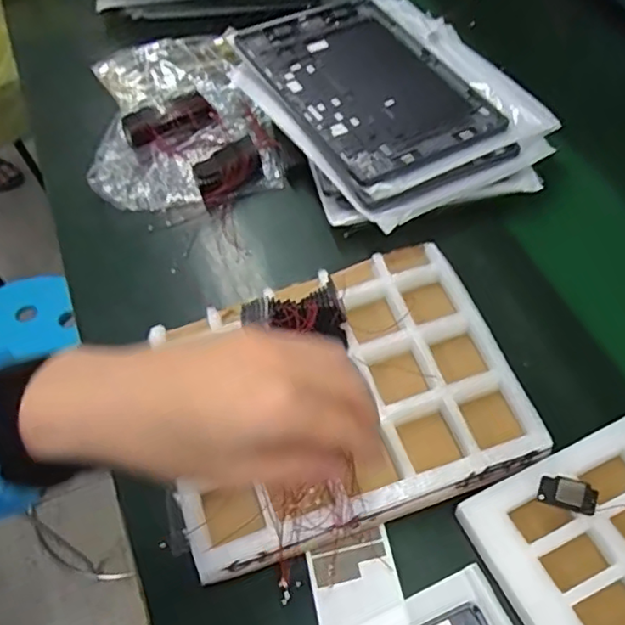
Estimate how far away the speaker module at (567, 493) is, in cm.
40.1
